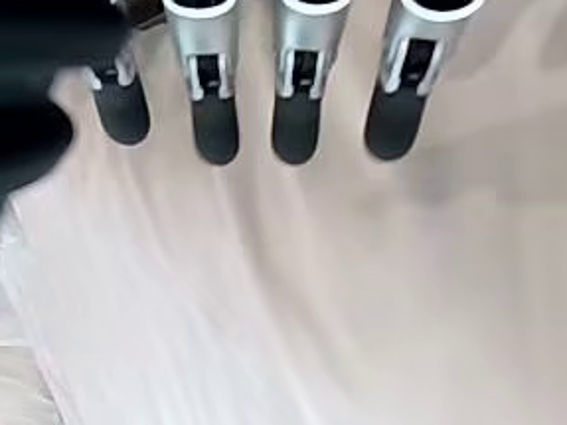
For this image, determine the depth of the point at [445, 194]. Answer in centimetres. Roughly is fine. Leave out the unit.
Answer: 23
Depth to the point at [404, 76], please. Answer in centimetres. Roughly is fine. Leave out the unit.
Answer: 15
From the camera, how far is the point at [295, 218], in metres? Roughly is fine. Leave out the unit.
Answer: 0.30
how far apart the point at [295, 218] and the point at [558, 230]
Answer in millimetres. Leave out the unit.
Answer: 121
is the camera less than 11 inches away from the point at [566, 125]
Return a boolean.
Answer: true
